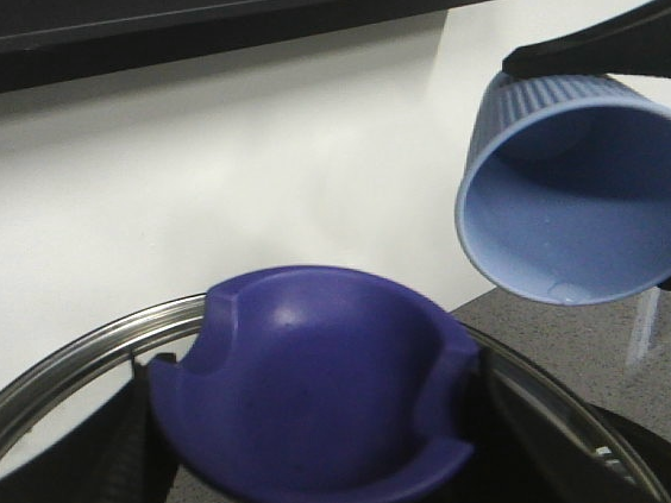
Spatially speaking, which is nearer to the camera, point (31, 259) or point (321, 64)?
point (31, 259)

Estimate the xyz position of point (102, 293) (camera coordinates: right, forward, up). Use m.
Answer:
(-0.148, 0.370, -0.026)

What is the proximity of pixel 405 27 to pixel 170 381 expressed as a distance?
1.304 ft

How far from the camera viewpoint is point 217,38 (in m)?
0.30

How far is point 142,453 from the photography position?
84 mm

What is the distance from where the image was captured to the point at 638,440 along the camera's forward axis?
0.26 meters

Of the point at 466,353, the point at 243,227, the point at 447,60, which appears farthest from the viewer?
the point at 447,60

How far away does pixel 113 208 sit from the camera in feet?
1.16

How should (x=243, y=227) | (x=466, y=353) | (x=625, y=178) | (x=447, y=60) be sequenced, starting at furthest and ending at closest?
1. (x=447, y=60)
2. (x=243, y=227)
3. (x=625, y=178)
4. (x=466, y=353)

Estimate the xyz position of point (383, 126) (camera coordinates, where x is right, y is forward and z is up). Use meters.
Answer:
(0.038, 0.461, 0.099)

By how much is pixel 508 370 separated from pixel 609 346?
1.113 ft

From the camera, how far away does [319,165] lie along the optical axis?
17.24 inches

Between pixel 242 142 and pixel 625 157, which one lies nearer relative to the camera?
pixel 625 157

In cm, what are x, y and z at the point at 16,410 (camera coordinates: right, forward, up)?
(-9.1, 16.6, -4.5)

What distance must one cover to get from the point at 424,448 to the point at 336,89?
0.36m

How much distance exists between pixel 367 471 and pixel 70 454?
0.05 metres

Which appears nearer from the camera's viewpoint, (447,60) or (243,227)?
(243,227)

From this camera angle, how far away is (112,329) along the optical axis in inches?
7.20

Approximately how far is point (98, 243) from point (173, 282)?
6.1cm

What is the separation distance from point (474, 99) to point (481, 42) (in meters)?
0.05

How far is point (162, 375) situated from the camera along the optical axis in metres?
0.10

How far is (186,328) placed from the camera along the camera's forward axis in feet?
0.62

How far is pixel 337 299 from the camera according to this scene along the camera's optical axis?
13.1cm
